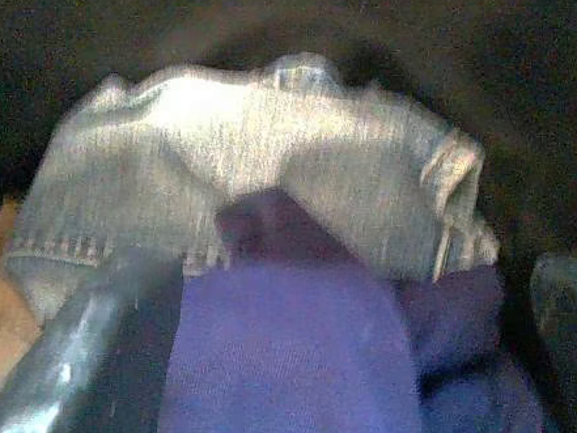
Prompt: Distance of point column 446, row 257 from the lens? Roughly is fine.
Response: 23 centimetres.

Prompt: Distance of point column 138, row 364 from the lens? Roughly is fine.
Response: 7 centimetres.

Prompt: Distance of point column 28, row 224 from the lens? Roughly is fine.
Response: 25 centimetres.

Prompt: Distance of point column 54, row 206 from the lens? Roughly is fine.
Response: 25 centimetres.

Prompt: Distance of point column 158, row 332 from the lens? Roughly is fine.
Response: 8 centimetres.

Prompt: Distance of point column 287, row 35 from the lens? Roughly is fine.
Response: 24 centimetres.

